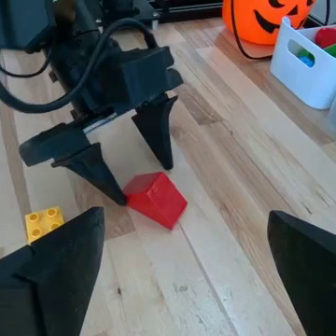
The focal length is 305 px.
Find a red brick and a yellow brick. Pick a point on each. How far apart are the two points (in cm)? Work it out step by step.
Red brick: pixel (157, 199), depth ≈ 28.3 cm
Yellow brick: pixel (44, 224), depth ≈ 26.7 cm
Offset across the image ≈ 10.2 cm
Depth offset = 28.3 - 26.7 = 1.6 cm
Distance = √(offset across the image² + depth offset²) = √(10.2² + 1.6²) = 10.3 cm
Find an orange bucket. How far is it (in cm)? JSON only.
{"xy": [272, 20], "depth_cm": 50.4}
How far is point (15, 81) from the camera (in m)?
0.432
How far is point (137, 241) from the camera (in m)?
0.287
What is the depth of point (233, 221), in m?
0.309
